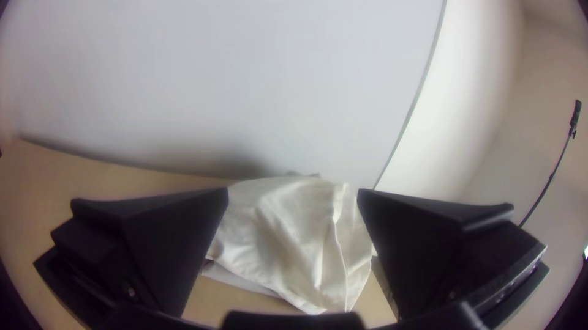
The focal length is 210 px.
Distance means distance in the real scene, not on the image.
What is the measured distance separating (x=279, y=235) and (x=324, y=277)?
0.078 m

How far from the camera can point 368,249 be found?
0.214 m

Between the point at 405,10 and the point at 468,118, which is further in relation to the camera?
the point at 468,118

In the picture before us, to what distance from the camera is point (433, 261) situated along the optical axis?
0.048m

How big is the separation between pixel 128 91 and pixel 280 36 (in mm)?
434

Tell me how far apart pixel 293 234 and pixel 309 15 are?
47.6 cm

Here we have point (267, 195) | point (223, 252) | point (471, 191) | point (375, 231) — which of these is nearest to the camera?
point (375, 231)

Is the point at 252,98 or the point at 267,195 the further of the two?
the point at 252,98

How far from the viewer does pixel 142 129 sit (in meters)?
0.495

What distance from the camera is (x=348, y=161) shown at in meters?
0.717

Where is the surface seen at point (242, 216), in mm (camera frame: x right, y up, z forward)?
(-73, -106, 273)

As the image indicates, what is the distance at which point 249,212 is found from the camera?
27.0 cm

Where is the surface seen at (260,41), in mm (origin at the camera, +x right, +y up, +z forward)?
(-82, 238, 465)

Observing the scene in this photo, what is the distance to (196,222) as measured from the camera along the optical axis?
74mm

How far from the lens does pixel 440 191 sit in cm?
102.1

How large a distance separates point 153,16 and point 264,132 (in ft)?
1.464

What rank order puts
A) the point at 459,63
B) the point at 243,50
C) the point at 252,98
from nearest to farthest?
the point at 243,50
the point at 252,98
the point at 459,63

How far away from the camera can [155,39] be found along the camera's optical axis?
38.9cm

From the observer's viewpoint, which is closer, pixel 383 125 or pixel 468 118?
pixel 383 125

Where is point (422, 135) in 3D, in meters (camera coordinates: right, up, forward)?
(0.522, 0.019, 0.743)

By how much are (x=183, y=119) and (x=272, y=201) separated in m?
0.385

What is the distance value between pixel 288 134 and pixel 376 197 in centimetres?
52.9

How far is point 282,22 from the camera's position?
452 millimetres
